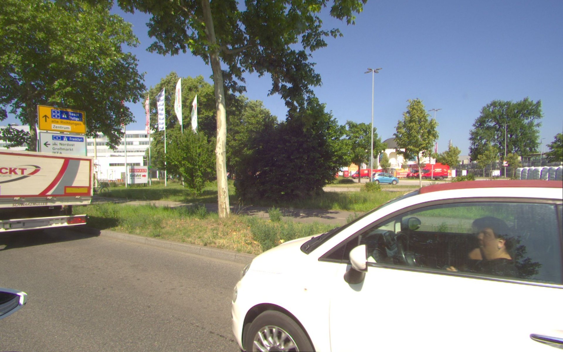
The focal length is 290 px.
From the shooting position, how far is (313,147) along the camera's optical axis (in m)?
15.2

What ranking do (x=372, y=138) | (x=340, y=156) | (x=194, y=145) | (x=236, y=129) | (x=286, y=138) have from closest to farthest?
(x=286, y=138) < (x=340, y=156) < (x=194, y=145) < (x=236, y=129) < (x=372, y=138)

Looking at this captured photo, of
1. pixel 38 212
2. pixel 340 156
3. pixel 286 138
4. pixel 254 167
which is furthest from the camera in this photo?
pixel 254 167

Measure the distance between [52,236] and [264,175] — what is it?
413 inches

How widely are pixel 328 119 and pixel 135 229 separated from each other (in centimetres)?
702

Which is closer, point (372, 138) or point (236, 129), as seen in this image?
point (236, 129)

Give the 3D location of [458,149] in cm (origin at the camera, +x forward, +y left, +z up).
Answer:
(4573, -2807, 481)

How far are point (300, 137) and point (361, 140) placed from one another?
21.8 meters

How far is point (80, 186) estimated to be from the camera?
748 centimetres

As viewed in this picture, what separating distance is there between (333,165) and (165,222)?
8825mm

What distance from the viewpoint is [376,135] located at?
114ft

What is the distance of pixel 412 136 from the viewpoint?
20264mm

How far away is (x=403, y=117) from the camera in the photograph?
1974 cm

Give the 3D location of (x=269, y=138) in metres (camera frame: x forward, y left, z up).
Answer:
(15.34, 0.67, 2.21)

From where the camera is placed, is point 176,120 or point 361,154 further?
point 176,120

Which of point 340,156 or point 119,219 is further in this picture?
point 340,156

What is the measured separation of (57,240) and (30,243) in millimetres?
549

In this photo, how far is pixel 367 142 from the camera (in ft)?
113

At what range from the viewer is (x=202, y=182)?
21.3m

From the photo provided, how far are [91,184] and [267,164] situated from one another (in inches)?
352

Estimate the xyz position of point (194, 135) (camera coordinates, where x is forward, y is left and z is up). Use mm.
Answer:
(21494, 6498, 3311)

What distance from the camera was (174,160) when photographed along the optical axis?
790 inches

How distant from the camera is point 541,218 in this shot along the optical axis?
4.82 feet
